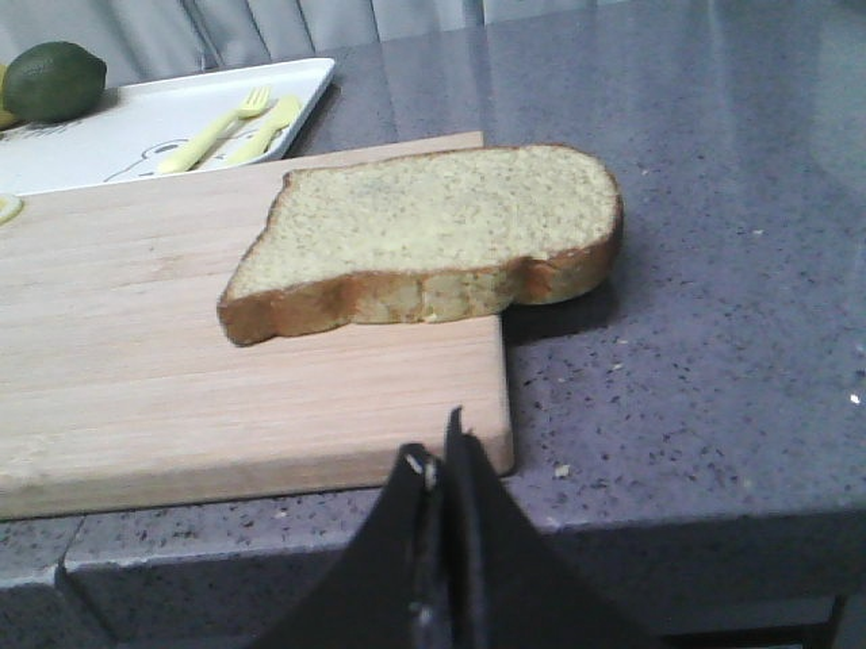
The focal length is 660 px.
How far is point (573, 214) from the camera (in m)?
0.243
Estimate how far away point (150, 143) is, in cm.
50.7
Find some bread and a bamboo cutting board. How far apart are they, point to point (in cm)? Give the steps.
Bread: pixel (449, 235), depth ≈ 24.3 cm
Bamboo cutting board: pixel (133, 406), depth ≈ 21.5 cm
Offset in the image plane ≈ 11.8 cm
Depth offset = 24.3 - 21.5 = 2.8 cm
Straight-line distance = √(offset in the image plane² + depth offset²) = √(11.8² + 2.8²) = 12.1 cm
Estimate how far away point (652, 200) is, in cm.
31.1
